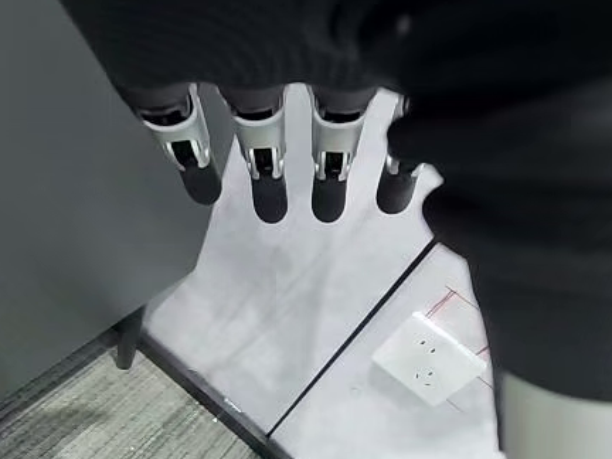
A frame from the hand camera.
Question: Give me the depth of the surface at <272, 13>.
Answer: Its depth is about 2.6 inches.

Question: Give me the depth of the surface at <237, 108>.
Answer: Its depth is about 5.0 inches.

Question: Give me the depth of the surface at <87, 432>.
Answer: Its depth is about 22.7 inches.

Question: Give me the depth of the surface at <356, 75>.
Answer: Its depth is about 2.9 inches.

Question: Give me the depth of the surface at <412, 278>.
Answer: Its depth is about 15.7 inches.

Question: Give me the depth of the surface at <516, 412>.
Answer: Its depth is about 2.9 inches.

